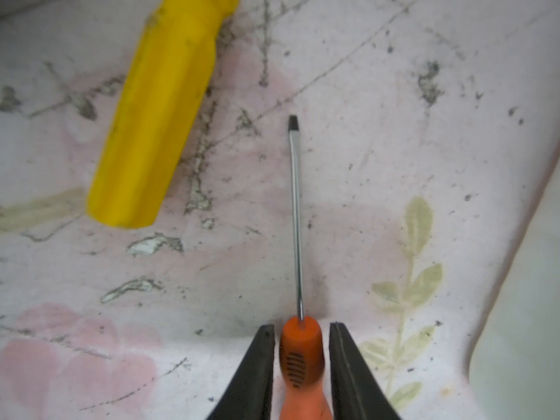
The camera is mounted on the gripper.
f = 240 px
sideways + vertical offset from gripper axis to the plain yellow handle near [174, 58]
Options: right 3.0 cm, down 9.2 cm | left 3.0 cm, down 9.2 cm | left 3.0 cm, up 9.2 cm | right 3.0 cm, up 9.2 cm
left 3.0 cm, up 9.2 cm
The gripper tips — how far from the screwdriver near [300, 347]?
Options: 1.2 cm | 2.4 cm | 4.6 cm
1.2 cm
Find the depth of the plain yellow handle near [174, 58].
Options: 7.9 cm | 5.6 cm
5.6 cm
